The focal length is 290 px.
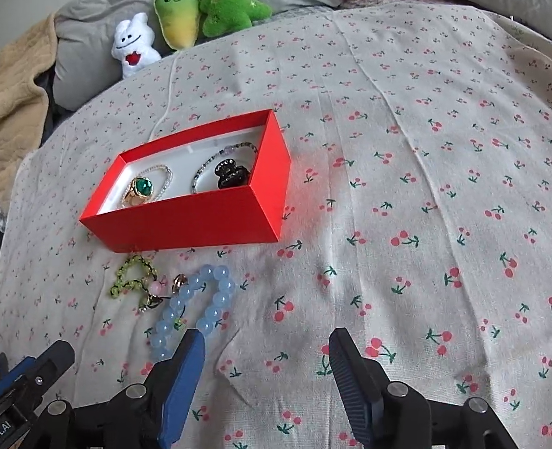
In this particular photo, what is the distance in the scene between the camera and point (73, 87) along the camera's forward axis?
0.67 metres

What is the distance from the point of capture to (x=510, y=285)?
0.433 feet

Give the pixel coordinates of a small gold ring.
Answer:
[180, 281]

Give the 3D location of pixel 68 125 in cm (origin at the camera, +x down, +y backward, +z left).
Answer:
(-25.1, -50.9, 47.6)

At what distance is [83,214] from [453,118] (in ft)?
1.22

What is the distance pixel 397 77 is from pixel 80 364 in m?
0.46

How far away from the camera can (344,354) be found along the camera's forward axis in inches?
3.56

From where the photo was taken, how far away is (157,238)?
0.746ft

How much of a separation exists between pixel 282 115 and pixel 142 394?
295 millimetres

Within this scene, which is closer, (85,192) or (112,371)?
(112,371)

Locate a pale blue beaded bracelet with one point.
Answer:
[197,309]

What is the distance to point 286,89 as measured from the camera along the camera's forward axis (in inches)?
13.22

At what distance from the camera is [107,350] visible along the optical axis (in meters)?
0.19

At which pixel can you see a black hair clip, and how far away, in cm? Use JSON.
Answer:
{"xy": [230, 174], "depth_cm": 19.3}

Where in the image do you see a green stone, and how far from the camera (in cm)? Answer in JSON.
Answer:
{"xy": [141, 189], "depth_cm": 22.7}

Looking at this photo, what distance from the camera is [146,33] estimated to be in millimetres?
564

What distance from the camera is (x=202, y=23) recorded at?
1.879ft

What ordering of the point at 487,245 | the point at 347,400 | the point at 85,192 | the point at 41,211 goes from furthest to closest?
the point at 41,211
the point at 85,192
the point at 487,245
the point at 347,400

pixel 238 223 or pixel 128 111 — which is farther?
pixel 128 111

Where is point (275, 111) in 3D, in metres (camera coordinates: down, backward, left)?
(-0.130, -0.308, 0.000)

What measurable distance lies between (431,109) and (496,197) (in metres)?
0.12

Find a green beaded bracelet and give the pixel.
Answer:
(133, 276)

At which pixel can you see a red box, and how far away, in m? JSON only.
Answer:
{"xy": [202, 218], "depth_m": 0.197}
